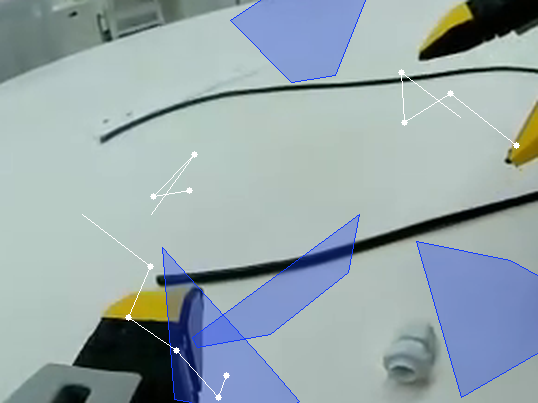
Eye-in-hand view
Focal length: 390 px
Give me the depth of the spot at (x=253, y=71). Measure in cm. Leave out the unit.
60.5
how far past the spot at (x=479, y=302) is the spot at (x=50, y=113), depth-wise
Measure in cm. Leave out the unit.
37.5
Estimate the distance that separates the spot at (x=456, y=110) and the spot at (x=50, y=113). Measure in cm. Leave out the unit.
61.5
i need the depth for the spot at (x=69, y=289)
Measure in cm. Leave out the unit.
26.8
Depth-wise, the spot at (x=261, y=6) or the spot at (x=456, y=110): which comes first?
spot at (x=456, y=110)
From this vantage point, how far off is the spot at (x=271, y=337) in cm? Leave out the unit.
21.9
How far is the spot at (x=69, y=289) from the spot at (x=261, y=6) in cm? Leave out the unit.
111.4
